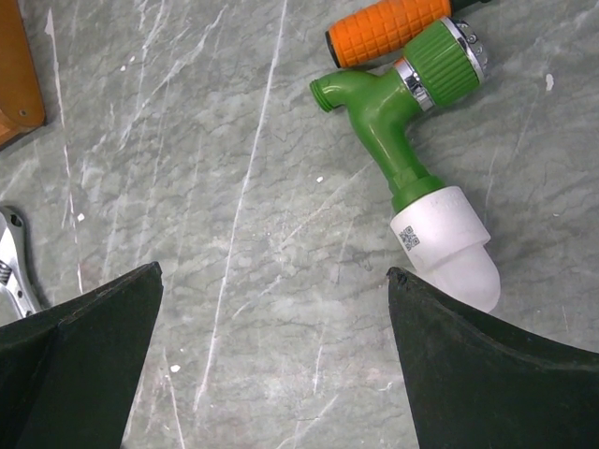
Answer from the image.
1. Taking error as where the robot ended minus where it should be, in image x increasing rightward: if it should be at the wrench at pixel <0, 226> but ended at the green hose nozzle at pixel <438, 74>, is the error positive or negative?
positive
2. On the horizontal interval spanning the centers of the green hose nozzle at pixel <438, 74> and the wrench at pixel <0, 226>, which end, right or left, is the green hose nozzle at pixel <438, 74> at?
right
3. With a depth crop keeping only points closer than some threshold, which of the wrench at pixel <0, 226> or the green hose nozzle at pixel <438, 74> could be kept while the other is removed?
the green hose nozzle
